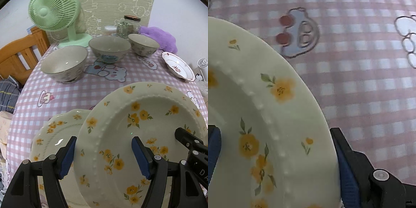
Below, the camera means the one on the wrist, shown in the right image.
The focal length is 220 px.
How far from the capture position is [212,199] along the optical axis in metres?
0.118

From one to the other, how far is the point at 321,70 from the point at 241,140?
0.134m

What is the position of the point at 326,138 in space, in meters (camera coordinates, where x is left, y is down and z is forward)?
(-0.007, 0.016, 0.101)

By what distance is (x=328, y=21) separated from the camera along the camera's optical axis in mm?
248

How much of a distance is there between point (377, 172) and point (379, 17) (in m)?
0.228

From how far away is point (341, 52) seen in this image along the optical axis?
0.778 ft

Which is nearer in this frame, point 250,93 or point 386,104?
point 250,93

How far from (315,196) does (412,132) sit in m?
0.168

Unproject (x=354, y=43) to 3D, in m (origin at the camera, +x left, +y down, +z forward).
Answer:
(-0.050, -0.067, 0.243)

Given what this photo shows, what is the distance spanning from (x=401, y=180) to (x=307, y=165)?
0.155 metres

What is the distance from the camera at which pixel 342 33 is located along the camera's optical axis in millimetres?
245

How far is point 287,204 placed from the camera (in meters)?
0.093

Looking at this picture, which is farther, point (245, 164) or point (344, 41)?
point (344, 41)

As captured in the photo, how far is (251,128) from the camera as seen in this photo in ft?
0.368

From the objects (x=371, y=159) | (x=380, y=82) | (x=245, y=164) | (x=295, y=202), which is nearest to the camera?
(x=295, y=202)

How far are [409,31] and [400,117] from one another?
0.116m

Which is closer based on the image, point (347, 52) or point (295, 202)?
point (295, 202)

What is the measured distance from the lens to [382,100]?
0.747 ft

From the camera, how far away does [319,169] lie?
98mm

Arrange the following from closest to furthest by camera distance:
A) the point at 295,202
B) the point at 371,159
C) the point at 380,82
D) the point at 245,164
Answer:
the point at 295,202
the point at 245,164
the point at 371,159
the point at 380,82

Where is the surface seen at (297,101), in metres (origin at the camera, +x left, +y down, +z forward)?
(0.007, -0.001, 0.105)

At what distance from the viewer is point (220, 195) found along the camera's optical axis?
0.384ft

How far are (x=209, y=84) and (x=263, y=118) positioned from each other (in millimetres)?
42
